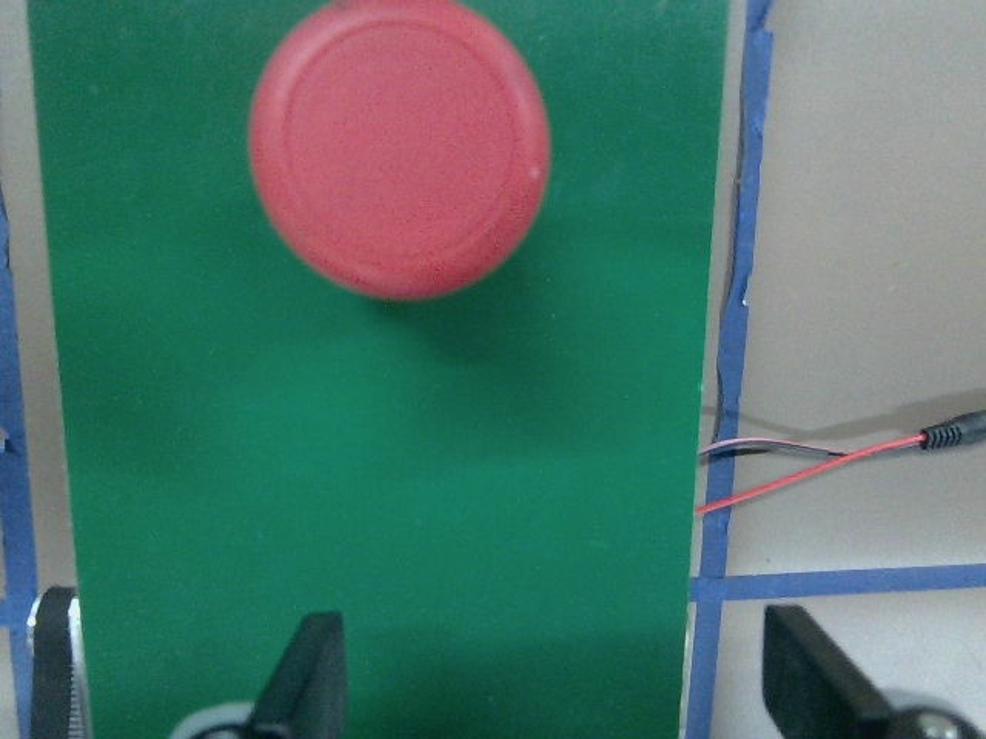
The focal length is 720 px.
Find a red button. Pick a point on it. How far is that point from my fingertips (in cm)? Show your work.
Where the fingertips would meet: at (548, 627), depth ≈ 16.0 cm
Red button: at (398, 123), depth ≈ 12.0 cm
Forward = object depth - fingertip depth = 12.0 - 16.0 = -4.0 cm
Right of the fingertips ≈ -2.8 cm
Down from the fingertips ≈ -9.9 cm
Total distance = √(forward² + right² + down²) = √((-4.0)² + (-2.8)² + (-9.9)²) = 11.0 cm
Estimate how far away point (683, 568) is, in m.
0.184
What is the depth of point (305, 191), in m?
0.120
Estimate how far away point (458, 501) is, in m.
0.174
